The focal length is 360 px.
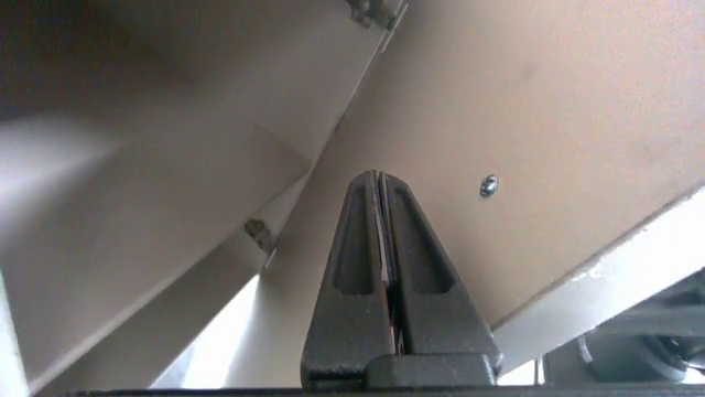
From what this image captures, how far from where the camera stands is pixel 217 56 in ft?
1.588

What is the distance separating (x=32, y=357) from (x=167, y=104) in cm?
31.5

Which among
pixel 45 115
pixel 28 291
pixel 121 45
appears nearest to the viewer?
pixel 28 291

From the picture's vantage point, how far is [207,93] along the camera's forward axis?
1.654 ft

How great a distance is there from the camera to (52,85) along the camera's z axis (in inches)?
14.67

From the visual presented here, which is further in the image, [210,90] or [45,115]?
[210,90]

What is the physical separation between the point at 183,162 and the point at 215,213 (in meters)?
0.075

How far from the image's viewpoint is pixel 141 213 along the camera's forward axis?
0.321 meters

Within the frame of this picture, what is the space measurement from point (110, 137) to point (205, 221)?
134mm

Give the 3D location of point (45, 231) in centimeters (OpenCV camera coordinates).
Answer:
(-23.2, 2.1, 27.2)

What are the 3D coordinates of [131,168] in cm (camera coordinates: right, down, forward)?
(-21.6, -3.4, 35.3)

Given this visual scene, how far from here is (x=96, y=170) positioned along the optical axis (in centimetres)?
33.1

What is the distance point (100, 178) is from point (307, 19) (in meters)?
0.278

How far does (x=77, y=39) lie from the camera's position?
1.442 ft

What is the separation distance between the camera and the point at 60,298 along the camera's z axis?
0.247 meters

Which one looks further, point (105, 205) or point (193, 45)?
point (193, 45)

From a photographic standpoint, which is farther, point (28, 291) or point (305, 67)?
point (305, 67)

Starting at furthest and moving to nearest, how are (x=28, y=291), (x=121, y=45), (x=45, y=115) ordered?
(x=121, y=45), (x=45, y=115), (x=28, y=291)

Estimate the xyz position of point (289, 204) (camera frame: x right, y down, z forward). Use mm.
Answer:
(-97, 3, 559)

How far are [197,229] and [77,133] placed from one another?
0.154 meters

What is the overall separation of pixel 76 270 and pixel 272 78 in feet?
1.035

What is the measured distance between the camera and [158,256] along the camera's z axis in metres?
0.296

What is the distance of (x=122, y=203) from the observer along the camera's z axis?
0.320 metres
